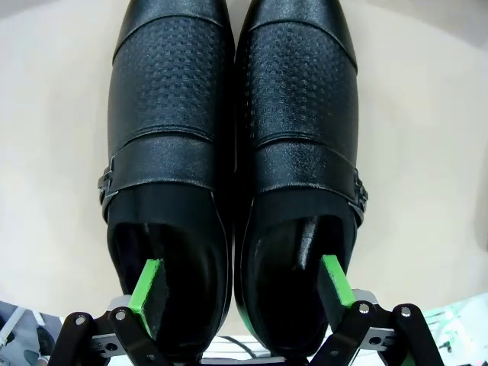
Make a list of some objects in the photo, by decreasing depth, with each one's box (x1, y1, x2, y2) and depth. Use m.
black leather shoe: [37, 326, 55, 356], 1.376 m
black leather shoe: [235, 0, 367, 358], 0.117 m
black leather shoe: [99, 0, 234, 361], 0.113 m

